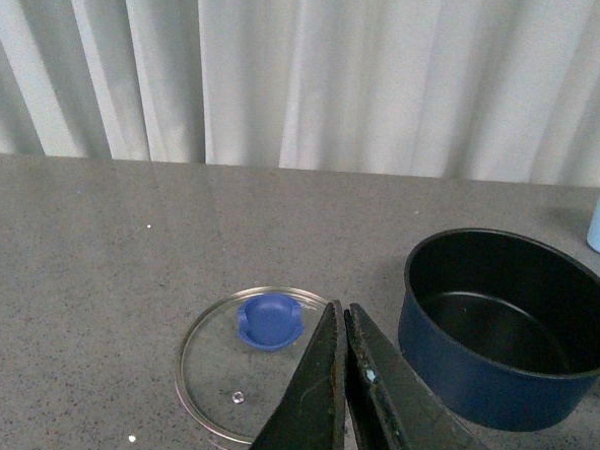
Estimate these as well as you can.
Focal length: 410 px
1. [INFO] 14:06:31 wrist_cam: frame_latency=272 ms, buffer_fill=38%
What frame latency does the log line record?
The recorded frame latency is 272 ms.
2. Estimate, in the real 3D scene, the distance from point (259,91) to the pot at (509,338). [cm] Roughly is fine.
49 centimeters
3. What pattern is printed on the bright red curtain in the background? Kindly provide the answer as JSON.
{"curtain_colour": "white", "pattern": "none visible", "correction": "The curtain in the background is white rather than bright red."}
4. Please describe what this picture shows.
A dark gripper reaches over a speckled grey surface on which a transparent lid with a blue knob lies beside an empty dark blue pot, with a pale curtain in the background.
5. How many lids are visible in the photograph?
There is one lid visible.
